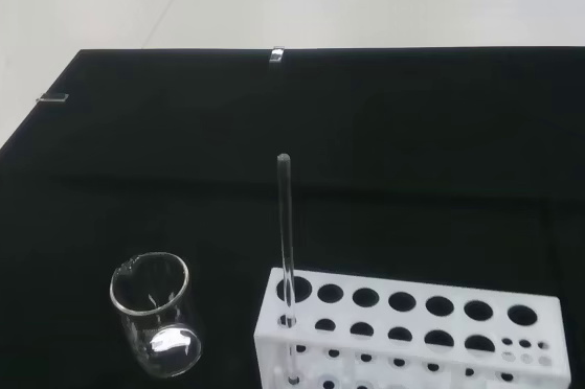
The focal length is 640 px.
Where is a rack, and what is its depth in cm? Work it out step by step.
Location: (418, 341)
Endpoints: (254, 340), (564, 340)
Apparent span = 564 - 254 = 310 px
Physical span ≈ 22.8 cm
Depth = focal length · physical span / apparent span = 640 · 22.8 / 310 = 47.1 cm
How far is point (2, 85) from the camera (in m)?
1.145
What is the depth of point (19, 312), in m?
0.659
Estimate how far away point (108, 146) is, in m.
0.867
